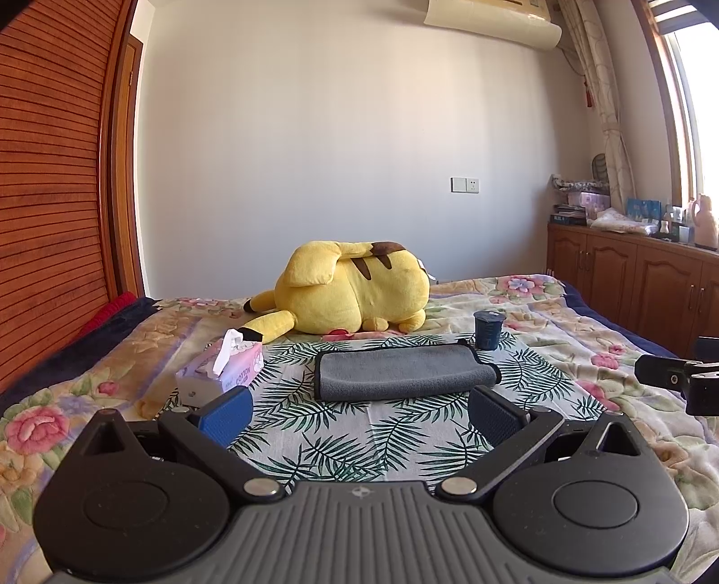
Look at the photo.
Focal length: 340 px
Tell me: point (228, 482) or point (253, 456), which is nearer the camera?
Point (228, 482).
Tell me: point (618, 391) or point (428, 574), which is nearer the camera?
Point (428, 574).
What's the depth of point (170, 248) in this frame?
Roughly 1.687 metres.
